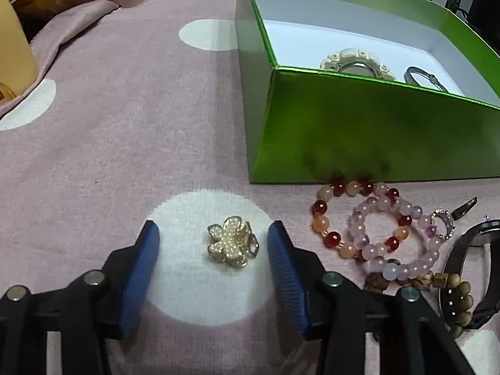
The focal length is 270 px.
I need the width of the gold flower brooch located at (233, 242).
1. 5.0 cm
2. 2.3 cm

2.

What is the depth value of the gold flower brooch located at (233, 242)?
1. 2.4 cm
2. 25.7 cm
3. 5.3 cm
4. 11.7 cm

4.

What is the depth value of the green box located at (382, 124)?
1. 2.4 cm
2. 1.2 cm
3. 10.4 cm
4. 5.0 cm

3.

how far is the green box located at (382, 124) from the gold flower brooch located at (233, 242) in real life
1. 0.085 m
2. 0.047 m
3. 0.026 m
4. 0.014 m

1.

